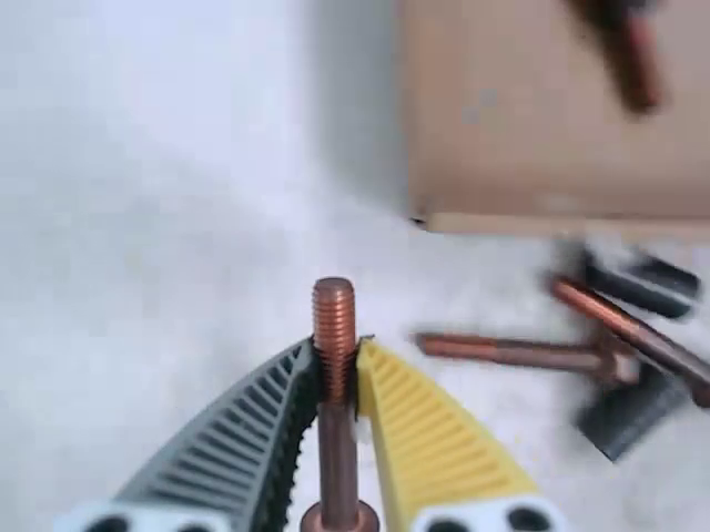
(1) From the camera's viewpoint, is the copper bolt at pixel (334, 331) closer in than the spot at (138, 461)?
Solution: yes
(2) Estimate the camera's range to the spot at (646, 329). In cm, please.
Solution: 17.1
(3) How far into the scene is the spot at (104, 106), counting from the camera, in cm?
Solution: 17.4
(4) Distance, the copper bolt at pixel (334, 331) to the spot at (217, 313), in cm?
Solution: 7.7
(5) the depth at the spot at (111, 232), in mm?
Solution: 177
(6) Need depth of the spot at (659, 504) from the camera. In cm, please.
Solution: 18.9
